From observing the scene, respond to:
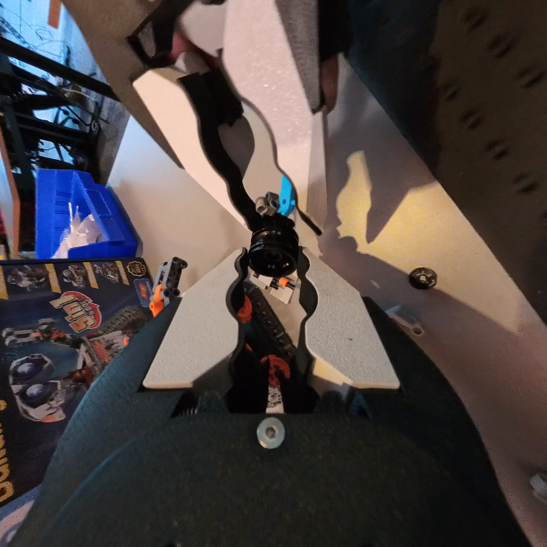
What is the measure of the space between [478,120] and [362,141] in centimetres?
7.0

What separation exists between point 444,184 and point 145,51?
0.17 metres

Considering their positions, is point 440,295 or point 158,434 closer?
point 158,434

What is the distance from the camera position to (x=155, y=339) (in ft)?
0.25

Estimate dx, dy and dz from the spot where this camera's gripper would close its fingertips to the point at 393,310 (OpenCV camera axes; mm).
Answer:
(86, 42, 13)

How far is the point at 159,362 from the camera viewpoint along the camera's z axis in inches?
2.67

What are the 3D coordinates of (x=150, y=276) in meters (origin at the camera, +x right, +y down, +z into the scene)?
(-0.221, 0.006, 0.414)

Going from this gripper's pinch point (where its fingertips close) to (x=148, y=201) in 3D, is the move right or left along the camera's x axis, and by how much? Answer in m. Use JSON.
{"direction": "left", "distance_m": 0.210}

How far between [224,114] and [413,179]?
0.425 ft

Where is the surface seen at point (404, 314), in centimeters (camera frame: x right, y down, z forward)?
(9.2, 2.9, 16.0)

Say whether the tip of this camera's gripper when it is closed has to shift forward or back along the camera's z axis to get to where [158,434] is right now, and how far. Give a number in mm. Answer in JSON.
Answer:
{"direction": "back", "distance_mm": 103}

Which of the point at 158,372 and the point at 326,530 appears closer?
the point at 326,530

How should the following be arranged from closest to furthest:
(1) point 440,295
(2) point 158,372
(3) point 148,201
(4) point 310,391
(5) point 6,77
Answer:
(2) point 158,372, (1) point 440,295, (4) point 310,391, (3) point 148,201, (5) point 6,77

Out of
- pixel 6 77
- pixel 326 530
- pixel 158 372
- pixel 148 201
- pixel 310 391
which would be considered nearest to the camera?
pixel 326 530

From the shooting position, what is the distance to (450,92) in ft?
0.42

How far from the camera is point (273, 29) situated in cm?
7.5

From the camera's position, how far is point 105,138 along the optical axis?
7.432ft

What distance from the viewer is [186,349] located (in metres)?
0.07

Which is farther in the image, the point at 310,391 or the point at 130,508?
the point at 310,391

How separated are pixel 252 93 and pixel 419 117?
11.2 cm

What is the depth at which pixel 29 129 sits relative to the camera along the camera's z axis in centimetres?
206.4

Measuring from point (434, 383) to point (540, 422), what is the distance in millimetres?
145

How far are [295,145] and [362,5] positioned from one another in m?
0.14

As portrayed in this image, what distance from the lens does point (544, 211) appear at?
112 mm

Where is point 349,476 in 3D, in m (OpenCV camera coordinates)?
(0.014, 0.038, 0.043)

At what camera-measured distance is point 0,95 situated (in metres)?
1.75

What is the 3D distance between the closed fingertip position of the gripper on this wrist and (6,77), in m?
3.20
